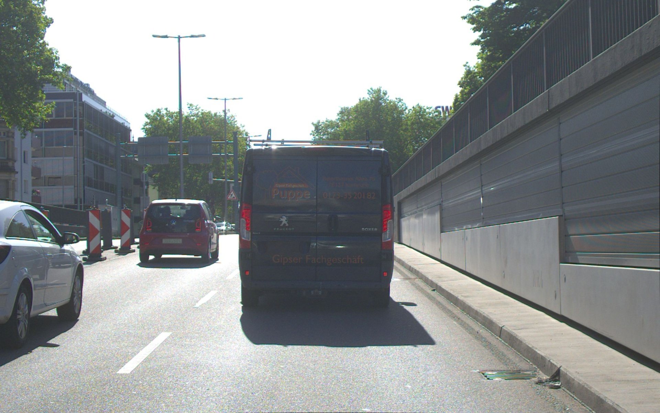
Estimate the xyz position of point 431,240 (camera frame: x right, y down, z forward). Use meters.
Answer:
(2.55, 0.94, 29.00)

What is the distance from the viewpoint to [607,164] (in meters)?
10.9

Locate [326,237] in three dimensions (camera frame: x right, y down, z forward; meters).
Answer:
(-0.02, 0.44, 14.84)

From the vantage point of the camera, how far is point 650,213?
9505 millimetres

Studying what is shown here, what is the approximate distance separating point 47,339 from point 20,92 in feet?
167

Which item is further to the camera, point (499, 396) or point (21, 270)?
point (21, 270)

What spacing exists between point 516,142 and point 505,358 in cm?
529

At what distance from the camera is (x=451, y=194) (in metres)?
24.5

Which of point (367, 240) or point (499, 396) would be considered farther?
point (367, 240)

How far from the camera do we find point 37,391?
9058 mm

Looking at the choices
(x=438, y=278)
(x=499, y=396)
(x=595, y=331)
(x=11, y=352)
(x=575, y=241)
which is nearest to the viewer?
(x=499, y=396)

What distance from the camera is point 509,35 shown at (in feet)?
153

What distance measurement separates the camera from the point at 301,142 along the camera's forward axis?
49.8 ft

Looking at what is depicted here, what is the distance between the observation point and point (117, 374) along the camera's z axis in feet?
32.7

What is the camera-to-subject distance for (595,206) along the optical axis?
1144 centimetres

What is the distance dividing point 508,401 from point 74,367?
3883 millimetres

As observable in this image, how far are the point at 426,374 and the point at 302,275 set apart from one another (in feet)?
16.3

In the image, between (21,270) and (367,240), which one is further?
(367,240)

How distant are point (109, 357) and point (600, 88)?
5144 mm

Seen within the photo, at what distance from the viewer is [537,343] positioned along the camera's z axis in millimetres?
11064

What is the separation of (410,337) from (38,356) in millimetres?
4003

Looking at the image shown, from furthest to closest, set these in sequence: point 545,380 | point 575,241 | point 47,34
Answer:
1. point 47,34
2. point 575,241
3. point 545,380

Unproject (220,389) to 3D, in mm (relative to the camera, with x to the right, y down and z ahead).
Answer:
(-842, 1449, 9197)
